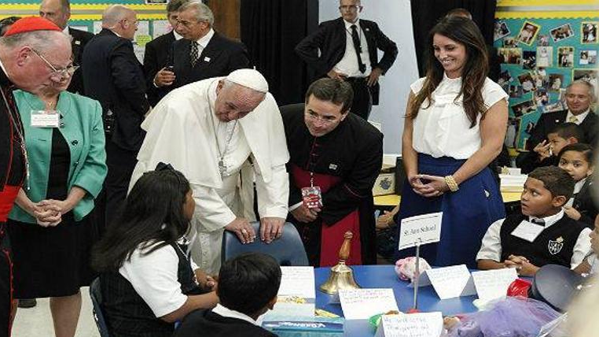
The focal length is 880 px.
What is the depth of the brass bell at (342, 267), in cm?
348.4
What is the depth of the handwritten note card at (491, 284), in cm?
344.5
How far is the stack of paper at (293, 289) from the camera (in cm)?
343.0
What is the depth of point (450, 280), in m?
3.482
